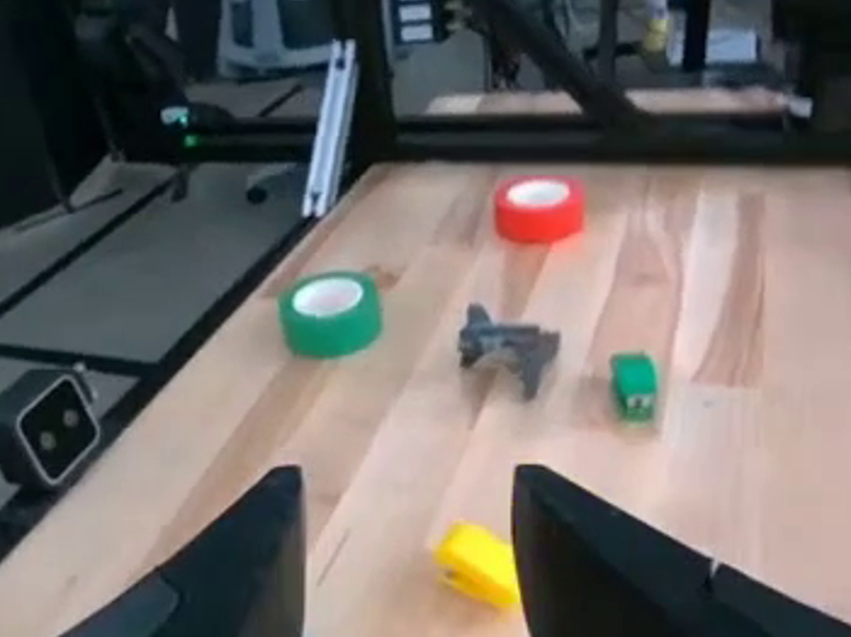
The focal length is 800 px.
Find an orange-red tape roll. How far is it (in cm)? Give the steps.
Position in the image: (540, 200)
Opposite edges: (494, 210), (584, 210)
Span in the image = 584 - 494 = 90 px
Real span ≈ 6.1 cm
Depth = focal length × real span / span in the image = 800 × 6.1 / 90 = 54.2 cm
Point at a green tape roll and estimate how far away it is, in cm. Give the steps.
Position in the image: (331, 307)
Opposite edges: (280, 316), (380, 316)
Span in the image = 380 - 280 = 100 px
Real span ≈ 5.9 cm
Depth = focal length × real span / span in the image = 800 × 5.9 / 100 = 47.2 cm
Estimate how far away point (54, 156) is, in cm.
306.9
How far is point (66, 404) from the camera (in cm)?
39.5
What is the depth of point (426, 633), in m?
0.302
